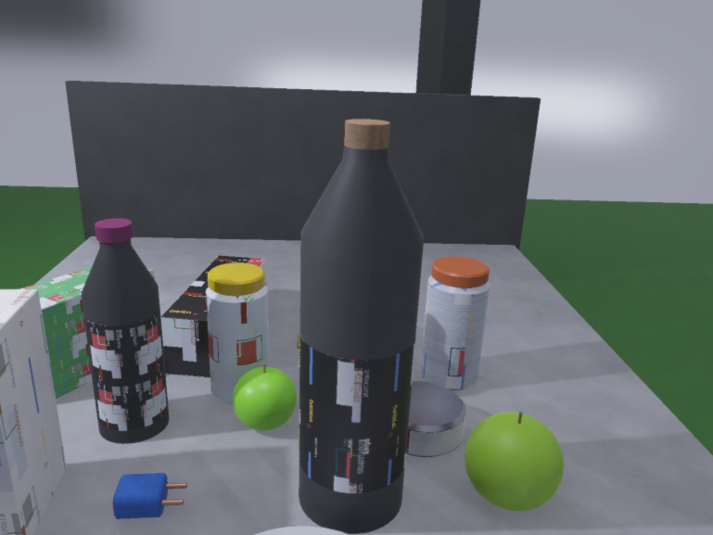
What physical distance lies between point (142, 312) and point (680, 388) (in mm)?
2356

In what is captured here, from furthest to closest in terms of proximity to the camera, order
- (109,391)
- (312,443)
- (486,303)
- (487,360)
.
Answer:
(487,360) > (486,303) > (109,391) > (312,443)

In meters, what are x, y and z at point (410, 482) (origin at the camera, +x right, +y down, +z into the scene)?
(0.047, 0.189, 0.527)

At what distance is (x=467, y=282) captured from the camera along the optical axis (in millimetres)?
622

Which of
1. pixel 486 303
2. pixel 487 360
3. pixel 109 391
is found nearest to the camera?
pixel 109 391

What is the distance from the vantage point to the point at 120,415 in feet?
1.80

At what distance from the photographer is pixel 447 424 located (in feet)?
1.81

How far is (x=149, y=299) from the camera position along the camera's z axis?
0.53 m

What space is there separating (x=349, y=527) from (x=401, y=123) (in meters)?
0.78

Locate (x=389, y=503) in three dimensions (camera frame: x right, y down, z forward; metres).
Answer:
(0.026, 0.187, 0.475)

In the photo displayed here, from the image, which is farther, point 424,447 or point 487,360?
point 487,360

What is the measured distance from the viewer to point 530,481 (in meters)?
0.47

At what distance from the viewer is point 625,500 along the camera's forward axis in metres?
0.52

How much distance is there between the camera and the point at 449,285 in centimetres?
62.7

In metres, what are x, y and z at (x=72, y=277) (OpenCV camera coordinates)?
(-0.315, 0.011, 0.665)

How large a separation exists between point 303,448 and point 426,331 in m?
0.24

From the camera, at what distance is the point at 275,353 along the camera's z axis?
2.406 feet

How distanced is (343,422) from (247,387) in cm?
16.3

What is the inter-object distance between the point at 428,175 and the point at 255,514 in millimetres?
766

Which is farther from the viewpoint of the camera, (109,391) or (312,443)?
(109,391)

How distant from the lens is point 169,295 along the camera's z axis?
0.89 m

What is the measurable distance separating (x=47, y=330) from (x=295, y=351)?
276 millimetres
